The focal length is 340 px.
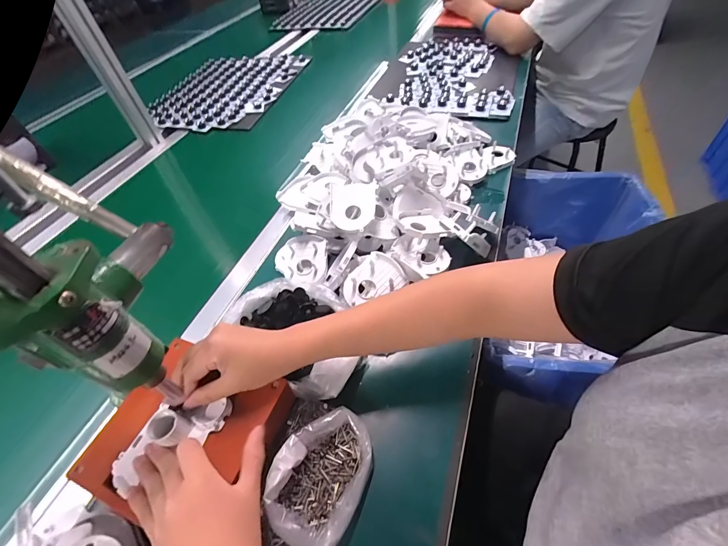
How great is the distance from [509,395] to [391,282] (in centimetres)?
28.3

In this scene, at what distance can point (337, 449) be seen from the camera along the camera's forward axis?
1.181 ft

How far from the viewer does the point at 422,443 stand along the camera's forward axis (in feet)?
1.18

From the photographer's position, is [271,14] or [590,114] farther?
[271,14]

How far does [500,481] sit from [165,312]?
3.350 ft

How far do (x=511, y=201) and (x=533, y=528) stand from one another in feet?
2.41

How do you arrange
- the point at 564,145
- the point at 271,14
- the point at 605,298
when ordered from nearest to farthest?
the point at 605,298, the point at 564,145, the point at 271,14

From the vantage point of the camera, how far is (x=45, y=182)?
26.2 cm

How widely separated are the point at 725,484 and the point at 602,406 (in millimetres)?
76

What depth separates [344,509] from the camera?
324 mm

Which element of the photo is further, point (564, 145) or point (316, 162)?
point (564, 145)

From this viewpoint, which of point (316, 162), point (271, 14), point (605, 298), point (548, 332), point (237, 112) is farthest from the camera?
point (271, 14)

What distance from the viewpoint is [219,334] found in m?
0.32

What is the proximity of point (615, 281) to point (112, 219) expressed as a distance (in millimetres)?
382

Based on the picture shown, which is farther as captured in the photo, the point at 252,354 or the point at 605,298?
the point at 252,354

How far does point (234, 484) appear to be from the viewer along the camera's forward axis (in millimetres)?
277

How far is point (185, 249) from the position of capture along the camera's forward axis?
105.4 cm

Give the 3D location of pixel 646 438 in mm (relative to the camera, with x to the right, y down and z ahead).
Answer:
(179, 104, 217)

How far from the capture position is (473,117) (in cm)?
76.0

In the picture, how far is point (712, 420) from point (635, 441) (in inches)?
1.89

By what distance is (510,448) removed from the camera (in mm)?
492

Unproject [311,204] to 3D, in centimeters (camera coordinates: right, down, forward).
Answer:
(-9.0, -11.7, 58.7)

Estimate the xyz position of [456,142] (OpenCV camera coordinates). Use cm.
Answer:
(18.0, -25.2, 66.4)
